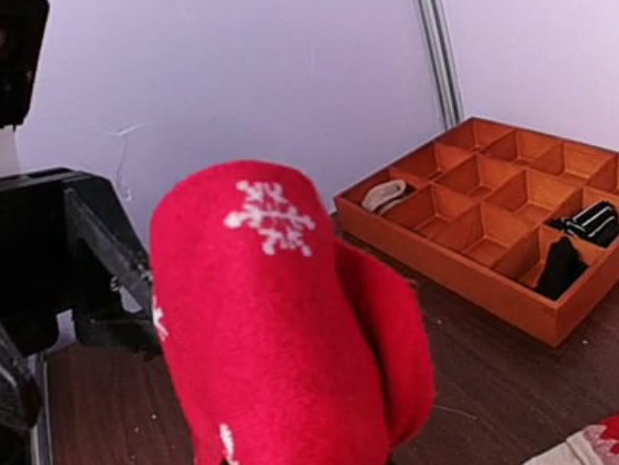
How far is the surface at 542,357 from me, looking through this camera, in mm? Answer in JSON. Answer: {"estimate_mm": 424}
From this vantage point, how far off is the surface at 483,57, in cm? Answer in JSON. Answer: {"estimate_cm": 71.2}
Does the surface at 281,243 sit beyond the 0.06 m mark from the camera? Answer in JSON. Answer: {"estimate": true}
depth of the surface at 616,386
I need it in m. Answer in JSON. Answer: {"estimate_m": 0.371}
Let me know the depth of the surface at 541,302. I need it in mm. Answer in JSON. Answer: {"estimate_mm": 416}
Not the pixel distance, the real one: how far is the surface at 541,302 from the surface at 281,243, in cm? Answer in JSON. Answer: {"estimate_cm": 39.0}
